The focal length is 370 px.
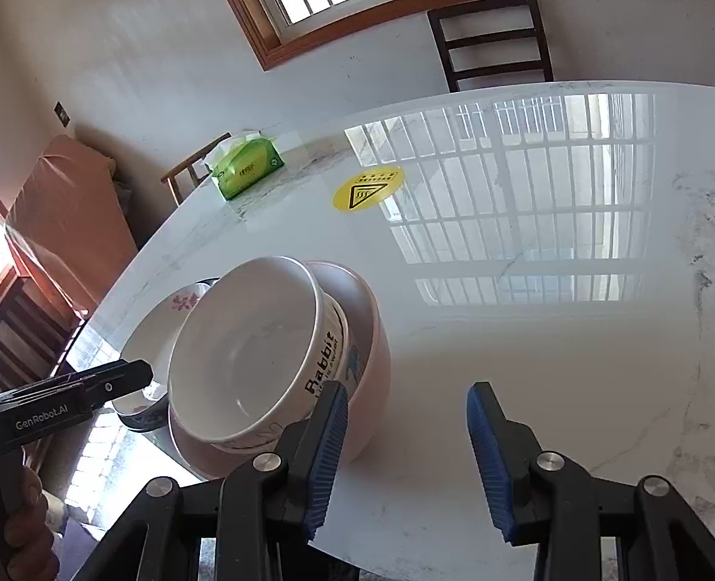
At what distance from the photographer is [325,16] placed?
1134 millimetres

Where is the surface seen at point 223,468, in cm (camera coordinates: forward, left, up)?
(17.6, 7.5, -9.5)

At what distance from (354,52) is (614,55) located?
0.864 m

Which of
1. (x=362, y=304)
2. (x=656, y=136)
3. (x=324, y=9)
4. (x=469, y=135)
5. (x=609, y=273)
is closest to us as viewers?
(x=362, y=304)

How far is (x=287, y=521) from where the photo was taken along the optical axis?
0.065 meters

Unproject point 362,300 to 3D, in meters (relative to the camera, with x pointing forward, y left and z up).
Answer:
(0.202, -0.003, -0.006)

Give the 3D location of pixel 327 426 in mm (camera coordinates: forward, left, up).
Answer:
(94, 8, -36)

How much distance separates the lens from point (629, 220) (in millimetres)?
249

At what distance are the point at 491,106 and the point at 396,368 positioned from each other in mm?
460

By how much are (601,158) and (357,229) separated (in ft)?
0.928

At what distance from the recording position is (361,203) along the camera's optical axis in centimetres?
43.9

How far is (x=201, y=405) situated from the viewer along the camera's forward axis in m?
0.195

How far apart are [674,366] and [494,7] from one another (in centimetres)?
111.8

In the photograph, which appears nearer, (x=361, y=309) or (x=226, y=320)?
(x=361, y=309)

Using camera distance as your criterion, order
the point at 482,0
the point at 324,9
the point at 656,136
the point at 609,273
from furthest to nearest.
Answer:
the point at 324,9 → the point at 482,0 → the point at 656,136 → the point at 609,273

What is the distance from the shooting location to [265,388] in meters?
0.209

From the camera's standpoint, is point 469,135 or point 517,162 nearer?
point 517,162

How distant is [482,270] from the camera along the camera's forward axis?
28.4 cm

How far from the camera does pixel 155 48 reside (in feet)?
4.265

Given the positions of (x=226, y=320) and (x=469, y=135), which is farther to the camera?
(x=469, y=135)

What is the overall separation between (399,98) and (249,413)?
4.098ft

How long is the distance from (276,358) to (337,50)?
1.269 m

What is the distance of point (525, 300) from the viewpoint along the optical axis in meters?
0.247
